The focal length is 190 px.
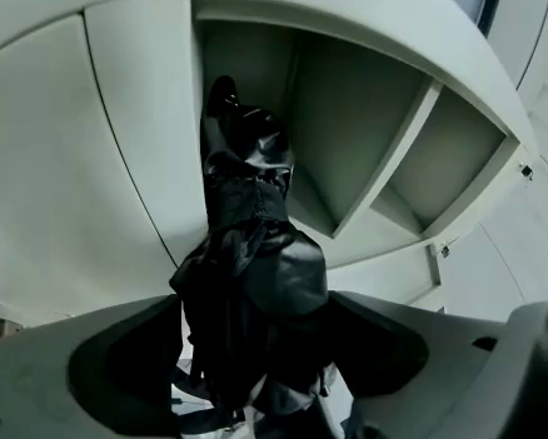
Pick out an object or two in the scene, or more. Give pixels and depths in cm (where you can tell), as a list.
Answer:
- umbrella [247,259]
- locker [350,134]: 23.7 cm

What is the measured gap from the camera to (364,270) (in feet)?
0.950

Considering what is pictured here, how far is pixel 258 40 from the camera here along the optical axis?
0.286 metres

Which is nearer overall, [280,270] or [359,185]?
[280,270]

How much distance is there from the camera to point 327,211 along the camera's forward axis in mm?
346

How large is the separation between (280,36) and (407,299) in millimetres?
553

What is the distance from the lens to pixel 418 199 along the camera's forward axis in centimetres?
35.8

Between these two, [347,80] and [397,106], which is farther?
[347,80]

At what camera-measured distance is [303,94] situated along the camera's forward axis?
0.348 m

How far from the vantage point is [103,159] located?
0.054 meters

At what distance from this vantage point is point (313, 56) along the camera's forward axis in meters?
0.286

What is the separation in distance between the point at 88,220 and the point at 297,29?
472 millimetres

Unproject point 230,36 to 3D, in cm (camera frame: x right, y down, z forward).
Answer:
(-7.6, -35.8, 26.8)

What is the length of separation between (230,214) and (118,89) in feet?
0.268

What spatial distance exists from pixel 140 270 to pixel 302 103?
1.341 feet

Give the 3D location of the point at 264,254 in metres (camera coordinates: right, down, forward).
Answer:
(-0.005, 0.019, 0.100)

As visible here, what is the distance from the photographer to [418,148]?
13.21 inches

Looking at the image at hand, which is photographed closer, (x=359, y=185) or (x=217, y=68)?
(x=359, y=185)
